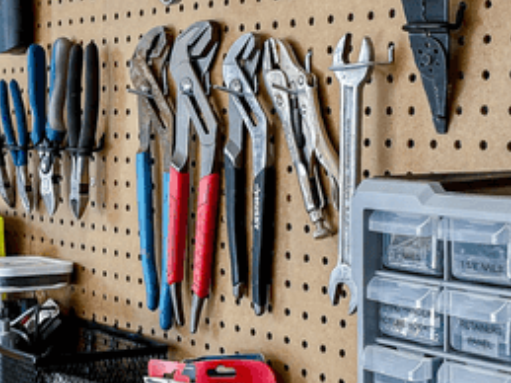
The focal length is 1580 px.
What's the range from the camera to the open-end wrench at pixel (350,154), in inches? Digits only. 48.4
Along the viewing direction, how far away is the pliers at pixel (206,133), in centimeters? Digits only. 138.3
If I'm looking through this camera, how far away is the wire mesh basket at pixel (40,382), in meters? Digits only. 1.435
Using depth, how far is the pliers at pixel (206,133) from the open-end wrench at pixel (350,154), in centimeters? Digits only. 19.3
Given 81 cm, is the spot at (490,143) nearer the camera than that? No.
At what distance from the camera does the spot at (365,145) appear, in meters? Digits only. 1.249
